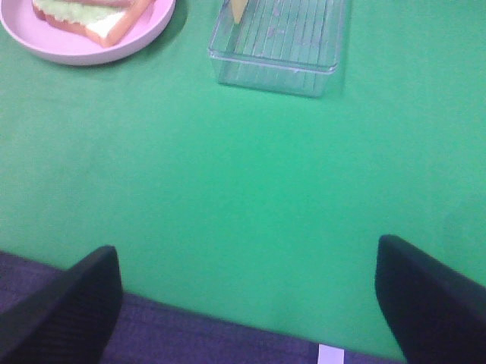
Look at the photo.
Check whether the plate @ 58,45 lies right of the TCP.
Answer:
No
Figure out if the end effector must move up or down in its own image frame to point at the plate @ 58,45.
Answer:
Up, in the image.
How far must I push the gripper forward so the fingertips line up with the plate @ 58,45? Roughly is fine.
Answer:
The plate @ 58,45 is 0.37 m ahead.
